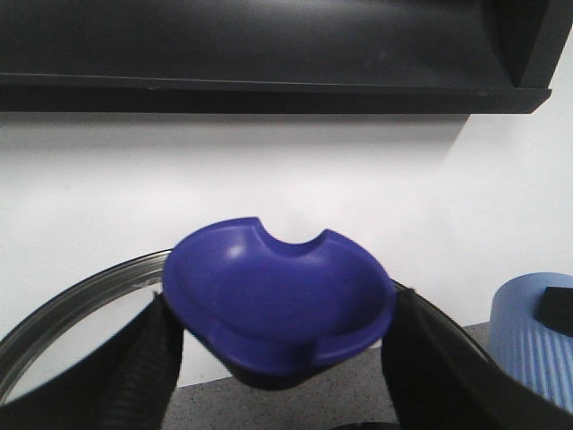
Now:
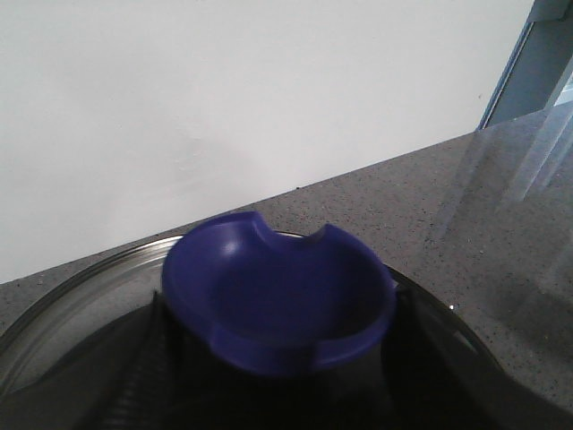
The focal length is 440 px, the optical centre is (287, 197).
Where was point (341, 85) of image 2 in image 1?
[478, 245]
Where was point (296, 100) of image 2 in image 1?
[437, 256]
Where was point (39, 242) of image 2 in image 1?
hidden
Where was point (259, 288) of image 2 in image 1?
moved
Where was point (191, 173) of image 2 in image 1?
hidden
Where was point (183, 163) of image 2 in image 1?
hidden
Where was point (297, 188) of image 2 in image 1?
hidden
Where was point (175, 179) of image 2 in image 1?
hidden
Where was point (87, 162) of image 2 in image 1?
hidden
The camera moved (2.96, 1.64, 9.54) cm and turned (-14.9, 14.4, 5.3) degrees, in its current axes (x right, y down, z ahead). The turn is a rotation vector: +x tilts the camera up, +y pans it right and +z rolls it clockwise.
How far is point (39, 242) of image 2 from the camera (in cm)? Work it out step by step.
Same point in image 1: hidden, so can't triangulate
Estimated depth ≈ 35.9 cm
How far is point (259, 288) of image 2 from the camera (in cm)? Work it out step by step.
Same point in image 1: it moved, so can't triangulate
Estimated depth ≈ 12.2 cm
